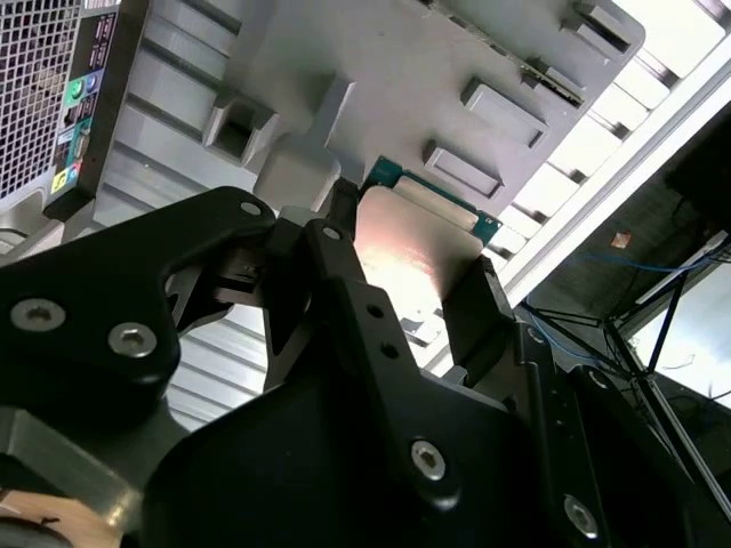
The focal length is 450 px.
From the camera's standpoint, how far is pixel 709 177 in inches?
41.85

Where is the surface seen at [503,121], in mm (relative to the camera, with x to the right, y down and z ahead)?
(90, -98, 293)

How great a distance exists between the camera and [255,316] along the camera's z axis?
1.382 feet

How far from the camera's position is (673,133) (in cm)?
30.7

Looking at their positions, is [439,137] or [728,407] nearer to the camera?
[439,137]

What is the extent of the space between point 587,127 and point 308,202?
0.224m

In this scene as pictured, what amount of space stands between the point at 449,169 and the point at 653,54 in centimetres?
14.3

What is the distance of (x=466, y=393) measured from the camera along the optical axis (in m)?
0.091

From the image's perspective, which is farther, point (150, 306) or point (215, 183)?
point (215, 183)

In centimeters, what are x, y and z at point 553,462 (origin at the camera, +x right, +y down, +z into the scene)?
(3.2, 3.2, 7.5)

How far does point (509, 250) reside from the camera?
0.368 metres

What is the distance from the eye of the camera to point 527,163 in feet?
1.043

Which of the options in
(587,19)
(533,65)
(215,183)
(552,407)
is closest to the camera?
(552,407)

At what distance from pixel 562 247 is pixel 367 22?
0.735 feet

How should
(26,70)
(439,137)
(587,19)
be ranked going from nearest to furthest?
1. (26,70)
2. (587,19)
3. (439,137)

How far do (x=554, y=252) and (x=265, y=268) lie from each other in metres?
0.313

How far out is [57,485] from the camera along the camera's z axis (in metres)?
0.061

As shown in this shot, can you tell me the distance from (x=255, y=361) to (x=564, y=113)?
35.0 cm

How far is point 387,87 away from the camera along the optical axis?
293 mm

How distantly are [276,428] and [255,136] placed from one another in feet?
0.796

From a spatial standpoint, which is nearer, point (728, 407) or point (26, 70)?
point (26, 70)

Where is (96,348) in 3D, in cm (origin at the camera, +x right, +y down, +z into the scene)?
(-3.7, 1.1, 6.2)

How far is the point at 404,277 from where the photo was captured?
0.151 meters
